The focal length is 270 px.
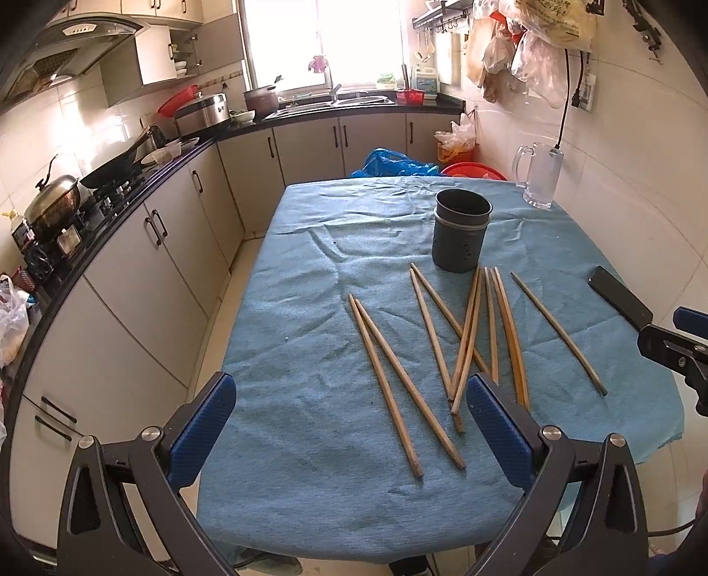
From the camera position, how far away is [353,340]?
31.6 centimetres

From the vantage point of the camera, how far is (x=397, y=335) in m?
0.316

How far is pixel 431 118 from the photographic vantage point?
1.228 m

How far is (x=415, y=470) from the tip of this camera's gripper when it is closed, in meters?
0.155

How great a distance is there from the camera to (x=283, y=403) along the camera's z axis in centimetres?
26.2

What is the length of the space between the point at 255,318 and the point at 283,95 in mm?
2003

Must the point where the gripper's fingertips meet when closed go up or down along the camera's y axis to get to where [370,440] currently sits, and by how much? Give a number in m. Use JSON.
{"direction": "down", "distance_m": 0.102}

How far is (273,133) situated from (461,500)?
64.17 inches

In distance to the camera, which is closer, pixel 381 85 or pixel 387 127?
pixel 387 127

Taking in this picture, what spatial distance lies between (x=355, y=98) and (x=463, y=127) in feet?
2.680

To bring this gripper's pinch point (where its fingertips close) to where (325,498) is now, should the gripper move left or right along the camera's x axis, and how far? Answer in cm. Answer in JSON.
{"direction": "left", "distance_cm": 2.4}

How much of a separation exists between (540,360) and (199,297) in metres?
1.315

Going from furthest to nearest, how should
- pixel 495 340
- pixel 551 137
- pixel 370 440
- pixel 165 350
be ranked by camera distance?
pixel 165 350 → pixel 551 137 → pixel 495 340 → pixel 370 440

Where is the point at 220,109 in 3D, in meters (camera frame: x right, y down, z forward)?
(-0.762, -1.076, 1.166)

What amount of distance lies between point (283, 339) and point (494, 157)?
122.0 cm

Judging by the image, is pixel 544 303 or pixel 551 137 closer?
pixel 544 303

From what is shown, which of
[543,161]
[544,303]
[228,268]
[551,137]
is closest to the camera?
[544,303]

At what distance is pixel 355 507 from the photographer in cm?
18.6

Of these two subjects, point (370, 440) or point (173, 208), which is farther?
point (173, 208)

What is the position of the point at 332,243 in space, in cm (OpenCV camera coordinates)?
(-3.2, -8.8, 45.1)

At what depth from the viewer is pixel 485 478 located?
7.37 inches

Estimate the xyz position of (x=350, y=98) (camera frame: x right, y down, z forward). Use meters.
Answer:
(-0.010, -1.336, 1.500)

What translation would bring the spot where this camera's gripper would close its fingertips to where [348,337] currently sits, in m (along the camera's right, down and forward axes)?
(-0.005, 0.015, 0.188)

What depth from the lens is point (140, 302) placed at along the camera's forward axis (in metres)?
0.739

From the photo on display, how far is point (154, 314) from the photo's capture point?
816mm

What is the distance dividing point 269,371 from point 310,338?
0.209ft

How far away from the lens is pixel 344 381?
279 millimetres
